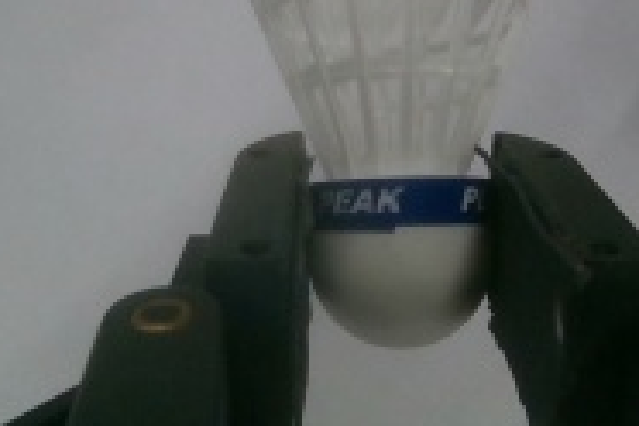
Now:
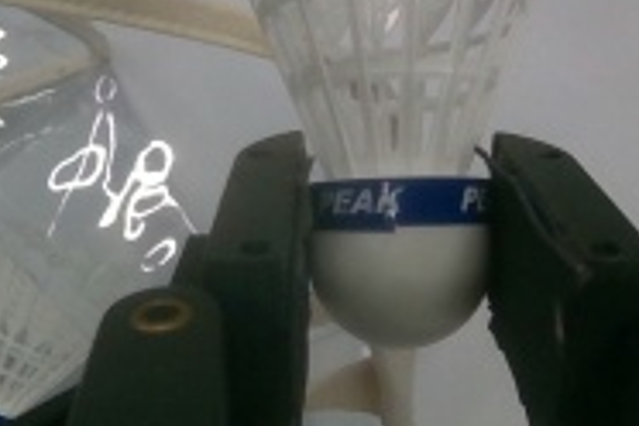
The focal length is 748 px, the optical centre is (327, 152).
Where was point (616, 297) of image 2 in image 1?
on the gripper
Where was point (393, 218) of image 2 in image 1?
moved
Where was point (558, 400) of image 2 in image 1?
on the gripper
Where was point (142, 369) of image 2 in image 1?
on the gripper
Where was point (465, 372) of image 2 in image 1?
out of view
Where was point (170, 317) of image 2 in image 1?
on the gripper
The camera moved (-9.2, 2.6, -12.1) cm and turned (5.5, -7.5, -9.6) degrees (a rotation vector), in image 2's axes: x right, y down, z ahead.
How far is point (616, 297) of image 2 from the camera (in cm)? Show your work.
Match in image 1: it moves with the camera, so can't triangulate
Estimated depth ≈ 7.5 cm
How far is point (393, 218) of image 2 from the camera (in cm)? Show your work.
Match in image 1: it moved, so can't triangulate
Estimated depth ≈ 9.1 cm
